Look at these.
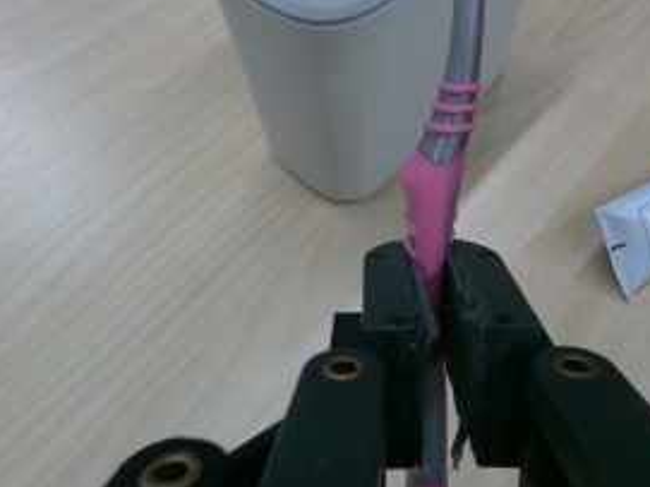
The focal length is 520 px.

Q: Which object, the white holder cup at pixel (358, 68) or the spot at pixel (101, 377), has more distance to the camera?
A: spot at pixel (101, 377)
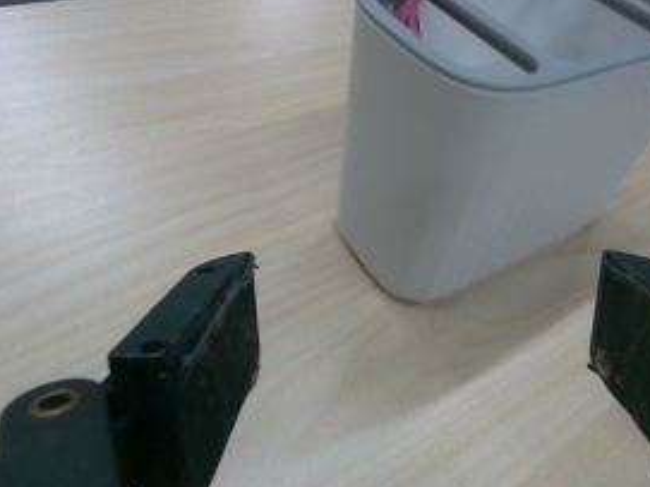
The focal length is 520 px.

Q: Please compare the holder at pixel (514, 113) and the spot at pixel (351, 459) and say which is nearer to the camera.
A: holder at pixel (514, 113)
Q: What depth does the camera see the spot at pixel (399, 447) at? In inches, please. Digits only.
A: 7.3
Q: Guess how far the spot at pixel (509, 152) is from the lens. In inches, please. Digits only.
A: 6.6
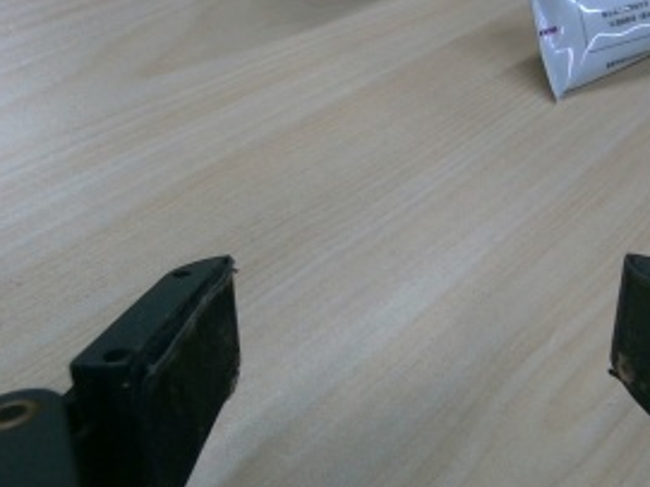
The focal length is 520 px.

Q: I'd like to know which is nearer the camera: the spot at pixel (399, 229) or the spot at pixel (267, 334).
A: spot at pixel (267, 334)
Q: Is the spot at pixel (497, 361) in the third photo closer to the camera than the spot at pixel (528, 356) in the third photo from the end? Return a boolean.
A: false
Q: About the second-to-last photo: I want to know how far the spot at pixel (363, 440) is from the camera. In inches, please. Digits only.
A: 7.4
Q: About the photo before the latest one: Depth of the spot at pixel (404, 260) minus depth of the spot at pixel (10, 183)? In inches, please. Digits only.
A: -2.0
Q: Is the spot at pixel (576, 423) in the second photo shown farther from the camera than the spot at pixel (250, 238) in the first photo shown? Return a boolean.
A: false
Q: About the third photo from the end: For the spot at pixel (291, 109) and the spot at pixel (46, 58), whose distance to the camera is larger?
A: spot at pixel (46, 58)
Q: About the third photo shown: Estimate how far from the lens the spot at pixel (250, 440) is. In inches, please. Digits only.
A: 4.8
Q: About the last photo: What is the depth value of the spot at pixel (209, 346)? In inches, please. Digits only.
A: 3.4
